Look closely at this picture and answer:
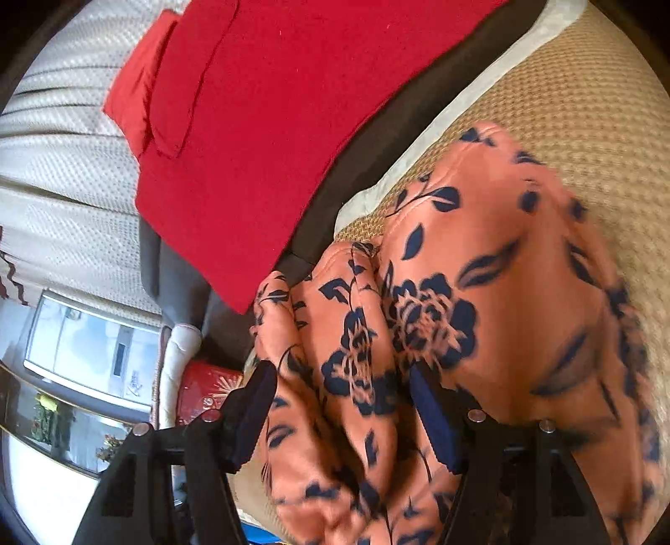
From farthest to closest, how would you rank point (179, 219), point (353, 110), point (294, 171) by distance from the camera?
point (179, 219) > point (294, 171) > point (353, 110)

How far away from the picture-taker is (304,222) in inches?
14.66

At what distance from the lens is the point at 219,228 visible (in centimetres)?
44.2

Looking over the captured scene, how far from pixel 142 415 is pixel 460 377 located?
145.4 cm

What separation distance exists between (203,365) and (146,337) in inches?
28.95

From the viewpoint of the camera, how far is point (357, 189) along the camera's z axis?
313 millimetres

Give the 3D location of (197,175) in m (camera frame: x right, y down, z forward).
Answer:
(-0.258, -0.216, 0.387)

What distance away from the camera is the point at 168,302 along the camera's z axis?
0.768 m

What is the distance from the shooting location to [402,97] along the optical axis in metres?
0.216

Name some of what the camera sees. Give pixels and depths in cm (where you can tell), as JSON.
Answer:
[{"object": "white textured curtain", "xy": [62, 167]}, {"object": "red printed box", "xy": [205, 390], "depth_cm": 65.4}]

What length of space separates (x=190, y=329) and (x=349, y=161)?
2.147 feet

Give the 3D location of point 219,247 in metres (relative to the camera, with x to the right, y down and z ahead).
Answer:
(-0.239, -0.090, 0.473)

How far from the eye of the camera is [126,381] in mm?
921

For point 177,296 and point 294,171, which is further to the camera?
point 177,296

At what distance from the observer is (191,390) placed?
0.626 m

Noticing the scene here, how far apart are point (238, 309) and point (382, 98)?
1.662ft

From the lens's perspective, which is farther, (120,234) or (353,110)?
(120,234)

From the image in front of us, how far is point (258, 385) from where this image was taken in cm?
9.3
